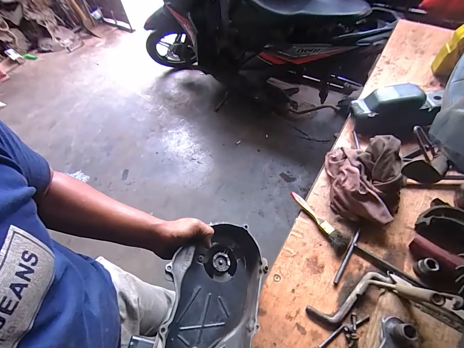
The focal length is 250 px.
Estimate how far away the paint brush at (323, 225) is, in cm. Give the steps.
Opposite edges: (292, 191), (342, 254)
Real size across the view ≈ 18.2 cm
Size in pixels = √((342 − 292)² + (254 − 191)²) = 80 px
Depth = focal length × real size / size in pixels = 250 × 18.2 / 80 = 56.9 cm
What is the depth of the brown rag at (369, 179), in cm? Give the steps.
Opposite edges: (380, 135), (380, 224)
Real size across the view ≈ 20.4 cm
Size in pixels = 224 − 135 = 89 px
Depth = focal length × real size / size in pixels = 250 × 20.4 / 89 = 57.3 cm
